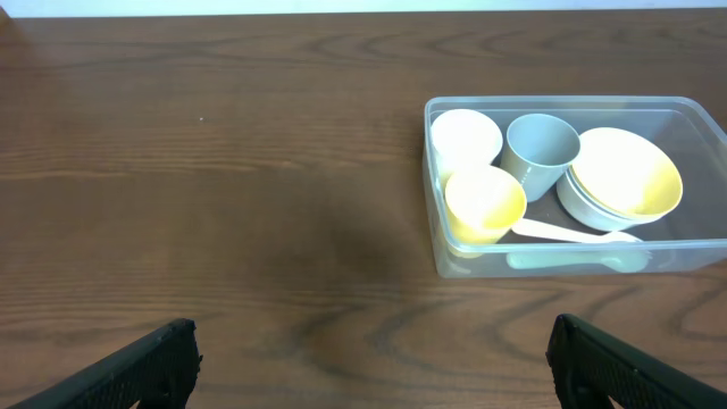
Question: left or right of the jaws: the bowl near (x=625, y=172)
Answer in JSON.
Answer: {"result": "right"}

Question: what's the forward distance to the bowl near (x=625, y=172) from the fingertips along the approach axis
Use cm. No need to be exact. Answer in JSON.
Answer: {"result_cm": 33}

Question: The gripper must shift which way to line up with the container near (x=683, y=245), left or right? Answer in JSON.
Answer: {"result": "right"}

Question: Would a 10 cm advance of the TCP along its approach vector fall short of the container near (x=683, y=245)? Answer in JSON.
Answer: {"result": true}

